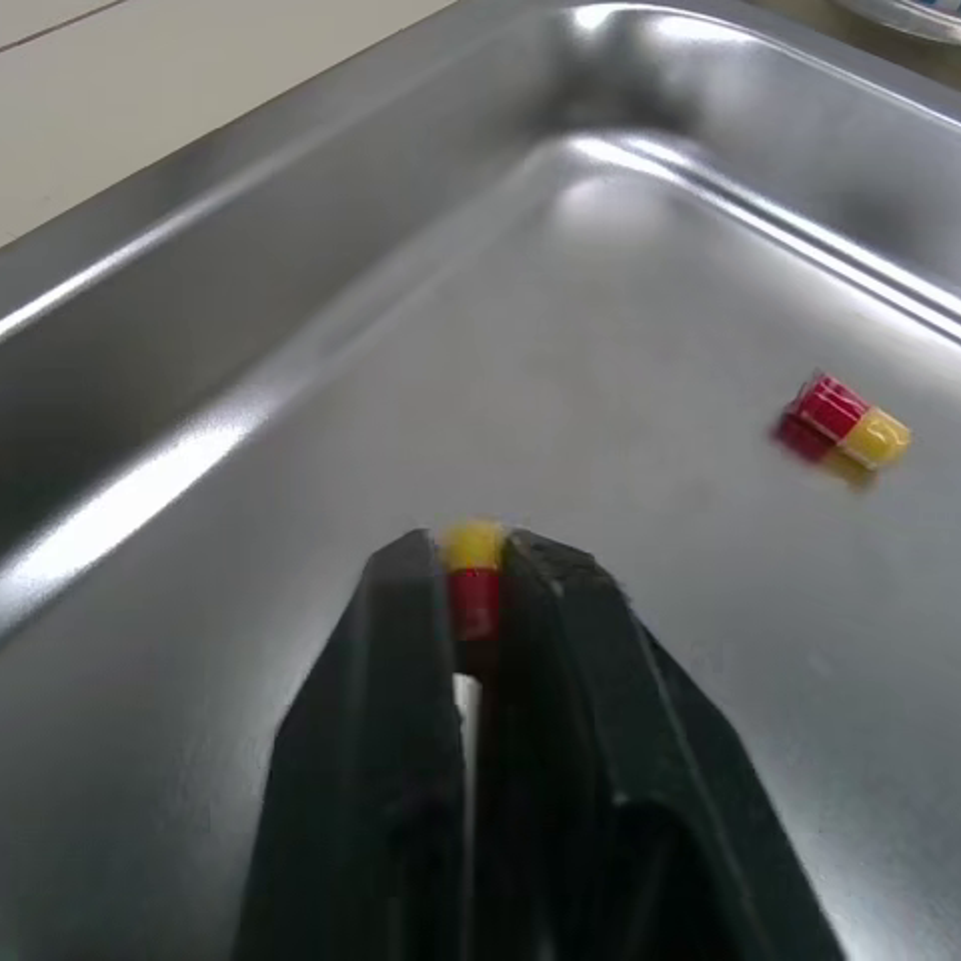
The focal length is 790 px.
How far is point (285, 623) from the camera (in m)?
0.100
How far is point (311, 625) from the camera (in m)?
0.100
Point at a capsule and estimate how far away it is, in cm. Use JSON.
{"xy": [827, 405], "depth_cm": 12.1}
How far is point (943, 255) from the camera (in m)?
0.142
